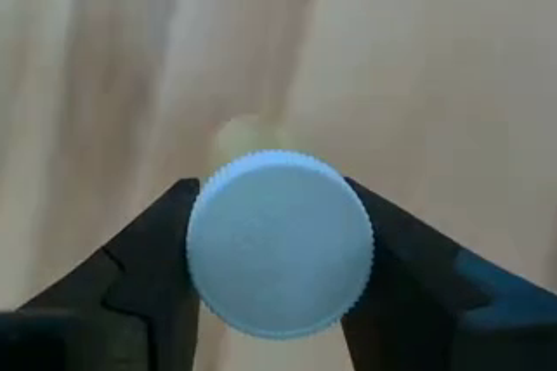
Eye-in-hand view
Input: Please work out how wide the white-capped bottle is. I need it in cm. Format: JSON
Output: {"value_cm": 2.7}
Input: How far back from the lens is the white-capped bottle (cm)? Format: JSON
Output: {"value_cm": 7.8}
